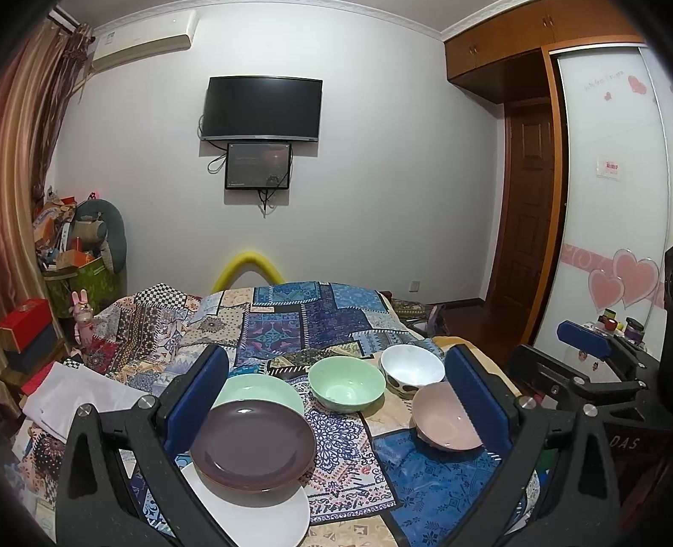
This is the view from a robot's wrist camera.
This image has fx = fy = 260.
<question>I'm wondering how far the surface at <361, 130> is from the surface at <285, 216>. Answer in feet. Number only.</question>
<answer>2.6</answer>
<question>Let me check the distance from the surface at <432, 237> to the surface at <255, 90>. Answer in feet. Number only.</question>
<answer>5.5</answer>
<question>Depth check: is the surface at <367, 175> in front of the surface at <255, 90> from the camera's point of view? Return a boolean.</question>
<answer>False</answer>
